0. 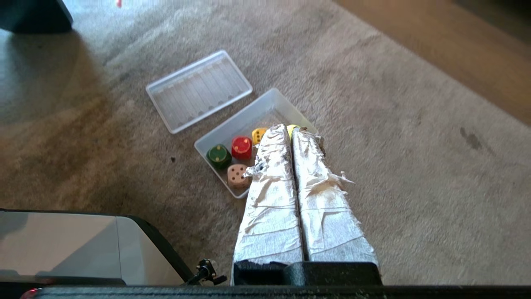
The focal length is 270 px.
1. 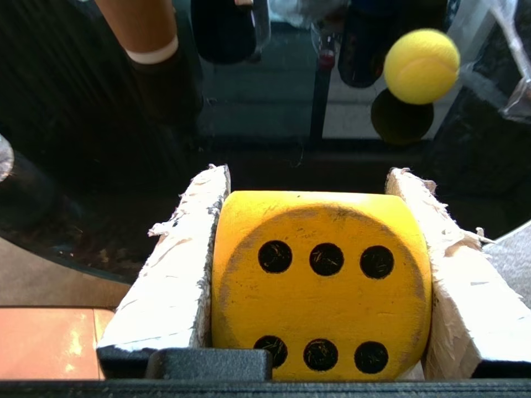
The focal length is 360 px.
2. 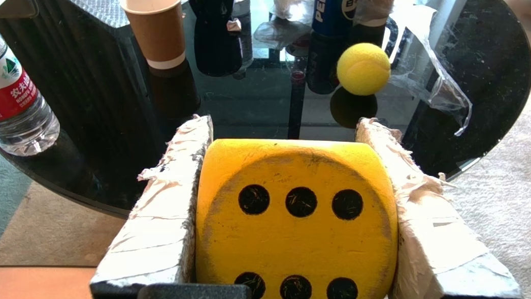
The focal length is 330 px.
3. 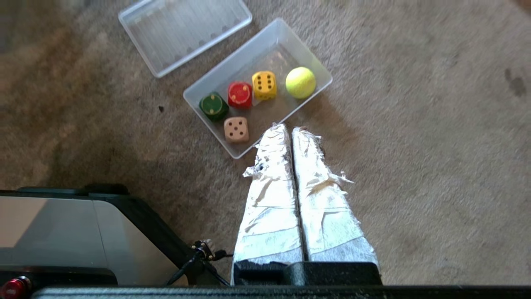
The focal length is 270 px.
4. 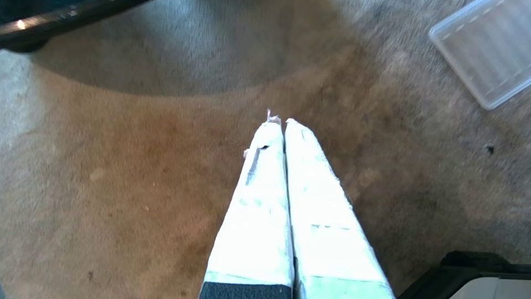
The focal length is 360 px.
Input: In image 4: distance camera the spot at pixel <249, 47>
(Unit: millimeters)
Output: 683 millimetres
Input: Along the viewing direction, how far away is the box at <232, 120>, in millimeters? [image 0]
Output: 715 millimetres
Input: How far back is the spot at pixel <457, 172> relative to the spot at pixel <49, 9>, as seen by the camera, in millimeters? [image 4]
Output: 445 millimetres
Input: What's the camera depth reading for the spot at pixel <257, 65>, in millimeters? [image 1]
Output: 388 millimetres
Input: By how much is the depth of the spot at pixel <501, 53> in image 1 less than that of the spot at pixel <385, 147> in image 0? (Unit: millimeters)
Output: 369 millimetres
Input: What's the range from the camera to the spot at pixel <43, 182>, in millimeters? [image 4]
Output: 622 millimetres
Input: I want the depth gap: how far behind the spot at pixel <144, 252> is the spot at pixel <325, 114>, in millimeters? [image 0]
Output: 375 millimetres
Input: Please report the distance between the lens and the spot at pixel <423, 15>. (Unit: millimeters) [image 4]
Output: 706 millimetres
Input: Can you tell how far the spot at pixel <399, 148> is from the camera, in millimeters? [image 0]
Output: 753 millimetres
